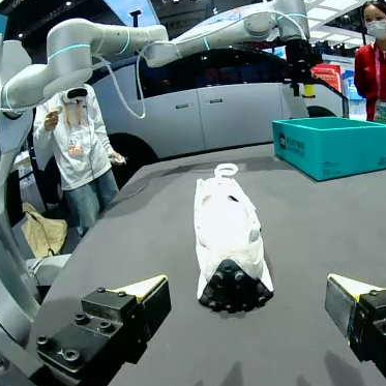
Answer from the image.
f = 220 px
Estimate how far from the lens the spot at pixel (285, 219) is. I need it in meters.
0.386 meters
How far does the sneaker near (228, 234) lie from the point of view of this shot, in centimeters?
20.9 centimeters
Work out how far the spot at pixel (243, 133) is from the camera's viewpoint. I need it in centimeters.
268.7 centimeters
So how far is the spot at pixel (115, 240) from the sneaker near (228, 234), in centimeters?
32.6 centimeters
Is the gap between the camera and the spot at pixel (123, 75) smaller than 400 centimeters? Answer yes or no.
yes
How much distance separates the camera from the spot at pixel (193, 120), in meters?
2.647 meters
